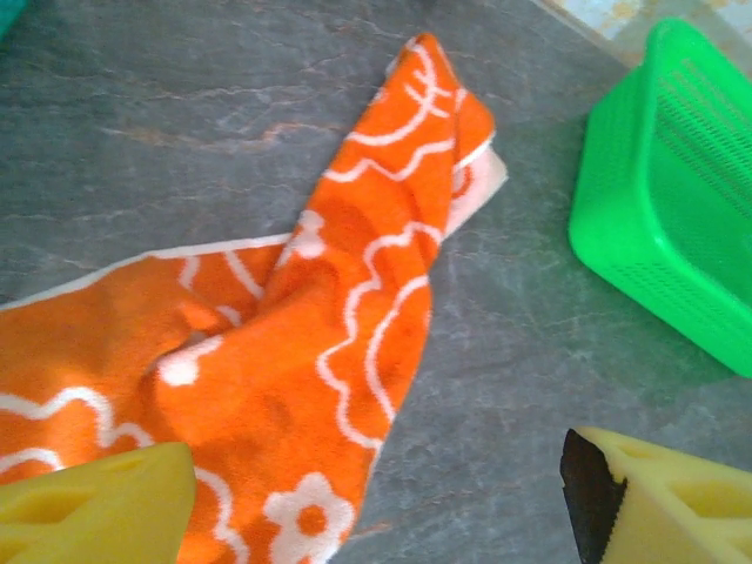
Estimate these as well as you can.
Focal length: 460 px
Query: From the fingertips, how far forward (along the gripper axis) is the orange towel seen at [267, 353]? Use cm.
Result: 14.3
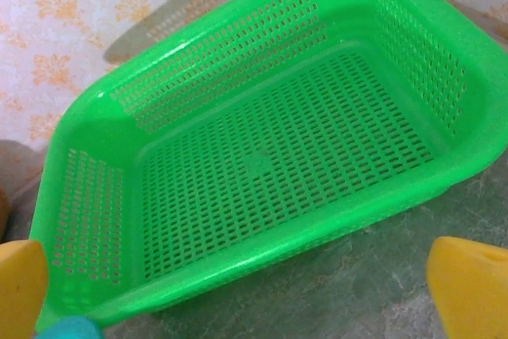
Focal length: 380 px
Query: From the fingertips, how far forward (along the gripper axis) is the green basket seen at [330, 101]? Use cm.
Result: 27.6
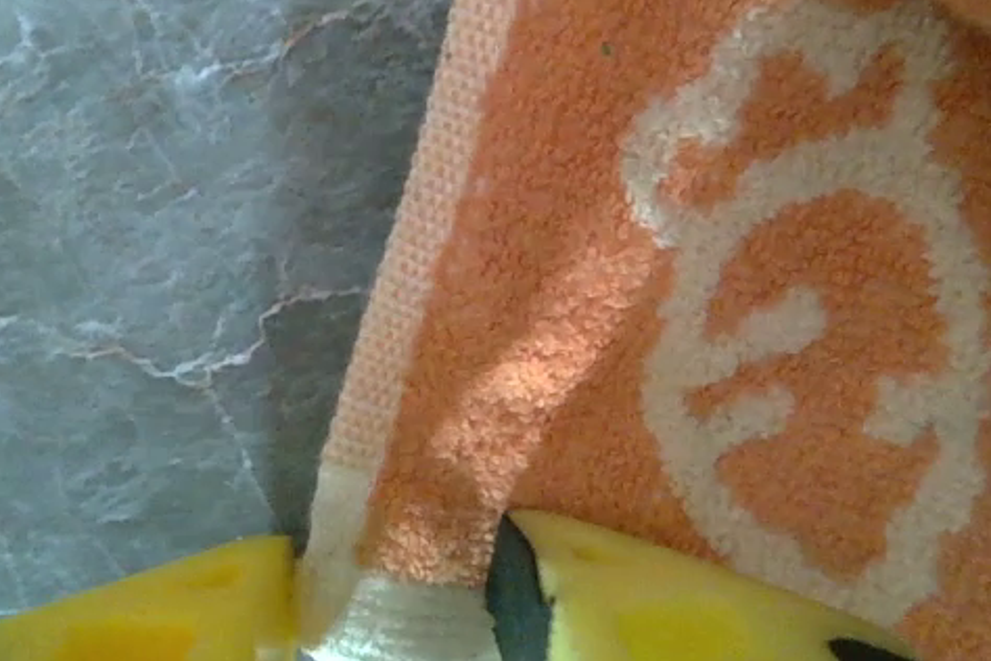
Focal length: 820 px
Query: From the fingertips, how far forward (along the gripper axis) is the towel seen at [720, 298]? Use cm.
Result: 0.6
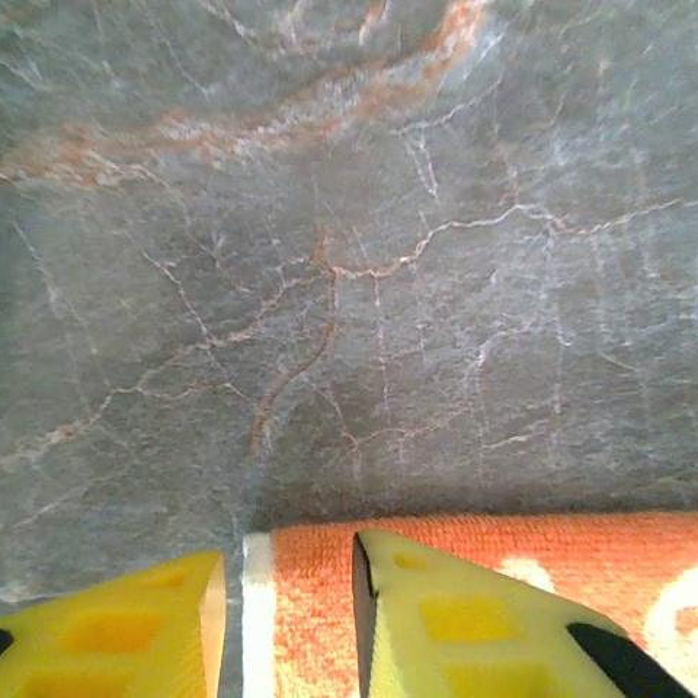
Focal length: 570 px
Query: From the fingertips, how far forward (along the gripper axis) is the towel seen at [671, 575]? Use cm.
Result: 1.7
